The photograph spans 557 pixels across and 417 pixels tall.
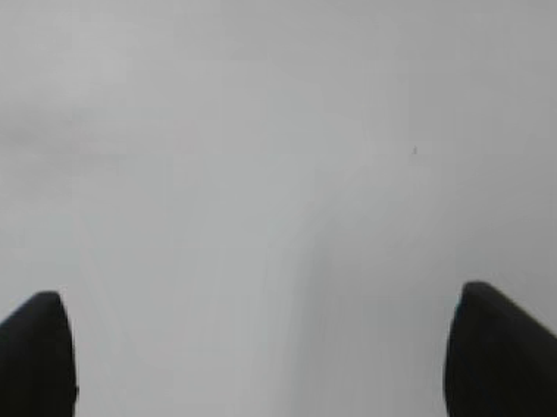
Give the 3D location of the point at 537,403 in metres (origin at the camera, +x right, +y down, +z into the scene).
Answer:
(0.032, 0.024, 0.090)

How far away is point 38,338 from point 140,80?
20.3 cm

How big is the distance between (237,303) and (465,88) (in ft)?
0.418

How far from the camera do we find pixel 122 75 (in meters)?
0.292

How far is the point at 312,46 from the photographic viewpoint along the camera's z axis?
11.41 inches

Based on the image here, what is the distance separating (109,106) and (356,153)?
0.103 metres

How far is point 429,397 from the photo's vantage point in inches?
11.86

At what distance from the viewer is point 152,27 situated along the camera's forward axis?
29.0 centimetres

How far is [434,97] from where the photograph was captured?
0.291 m

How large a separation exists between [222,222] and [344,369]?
7.9cm

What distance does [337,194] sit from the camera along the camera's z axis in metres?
0.295

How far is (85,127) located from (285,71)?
85mm

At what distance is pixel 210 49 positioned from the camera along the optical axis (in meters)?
0.291

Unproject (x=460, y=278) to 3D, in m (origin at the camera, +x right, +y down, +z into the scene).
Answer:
(0.075, 0.029, 0.297)

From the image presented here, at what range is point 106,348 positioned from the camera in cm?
30.2

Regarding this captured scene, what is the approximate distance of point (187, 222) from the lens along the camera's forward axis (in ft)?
0.975

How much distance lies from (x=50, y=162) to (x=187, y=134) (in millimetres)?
58

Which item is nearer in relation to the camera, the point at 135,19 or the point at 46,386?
the point at 46,386

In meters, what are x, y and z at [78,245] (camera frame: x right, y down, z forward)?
(-0.083, 0.016, 0.299)

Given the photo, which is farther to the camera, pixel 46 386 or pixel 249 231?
pixel 249 231
